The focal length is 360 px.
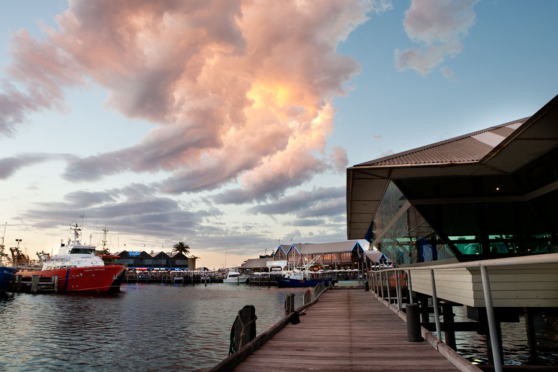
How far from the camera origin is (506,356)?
1313cm

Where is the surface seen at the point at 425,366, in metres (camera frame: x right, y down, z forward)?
(2.19, 2.70, 5.44)

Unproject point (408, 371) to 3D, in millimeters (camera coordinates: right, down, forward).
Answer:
(1856, 2666, 5211)

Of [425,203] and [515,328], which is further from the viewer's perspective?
[515,328]

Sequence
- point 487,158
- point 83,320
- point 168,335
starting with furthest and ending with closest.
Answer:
point 83,320
point 168,335
point 487,158

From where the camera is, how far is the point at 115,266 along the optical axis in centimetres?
5253

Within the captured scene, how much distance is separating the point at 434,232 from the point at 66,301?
39.9 meters

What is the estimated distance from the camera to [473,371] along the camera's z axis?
184 inches

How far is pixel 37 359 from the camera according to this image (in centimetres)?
1422

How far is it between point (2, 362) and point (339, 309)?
13317mm

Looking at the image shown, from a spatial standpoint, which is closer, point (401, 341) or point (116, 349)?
point (401, 341)

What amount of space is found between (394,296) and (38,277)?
2000 inches

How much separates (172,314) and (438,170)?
79.1ft

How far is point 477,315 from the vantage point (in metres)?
7.45

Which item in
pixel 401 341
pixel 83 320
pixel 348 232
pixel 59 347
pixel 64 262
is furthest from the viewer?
pixel 64 262

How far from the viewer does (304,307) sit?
48.4 ft

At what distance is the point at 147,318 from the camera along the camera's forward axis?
2619cm

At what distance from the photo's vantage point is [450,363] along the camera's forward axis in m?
5.50

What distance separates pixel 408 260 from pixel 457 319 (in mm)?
6925

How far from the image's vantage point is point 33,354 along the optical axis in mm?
15039

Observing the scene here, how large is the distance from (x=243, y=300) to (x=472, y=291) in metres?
39.6

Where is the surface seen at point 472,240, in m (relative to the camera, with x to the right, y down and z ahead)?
(7.18, 2.01, 13.45)

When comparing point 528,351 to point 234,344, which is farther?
point 528,351
